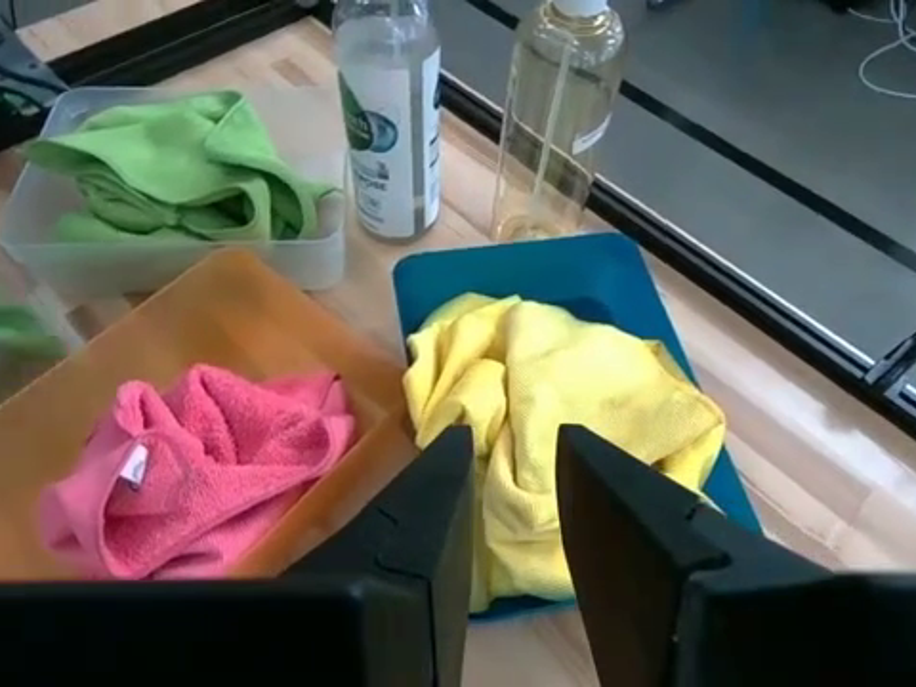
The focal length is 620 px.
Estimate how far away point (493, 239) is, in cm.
54.7
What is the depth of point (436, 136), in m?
0.48
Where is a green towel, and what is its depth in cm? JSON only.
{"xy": [174, 165], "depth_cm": 45.7}
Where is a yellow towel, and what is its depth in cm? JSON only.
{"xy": [521, 371], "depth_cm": 38.6}
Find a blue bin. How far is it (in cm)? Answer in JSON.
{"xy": [581, 273], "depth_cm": 50.0}
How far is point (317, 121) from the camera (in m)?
0.62
